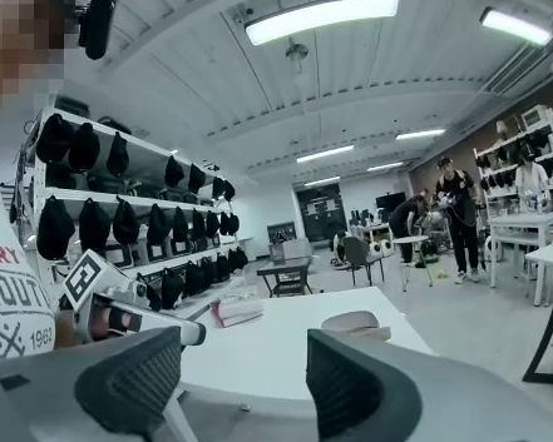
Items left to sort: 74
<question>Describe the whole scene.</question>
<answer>A gripper's two dark, ridged fingers reach toward a white table in a large workshop-like room with bright ceiling lights. Shelves on the left hold rows of black items, and a person in a white top with printed lettering is partly visible at the left edge. Several other people are in the background on the right, near tables and more shelves.</answer>
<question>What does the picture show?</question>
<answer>It shows a gripper's view of a white table in a workshop-like room, with shelves of black items on the left and people in the background.</answer>
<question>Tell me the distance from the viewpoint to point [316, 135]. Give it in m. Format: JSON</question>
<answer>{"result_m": 3.85}</answer>
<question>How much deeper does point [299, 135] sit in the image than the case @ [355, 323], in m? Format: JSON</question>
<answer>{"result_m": 3.21}</answer>
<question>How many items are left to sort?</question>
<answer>There are 74 items left to sort.</answer>
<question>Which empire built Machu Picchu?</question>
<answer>The Inca Empire</answer>
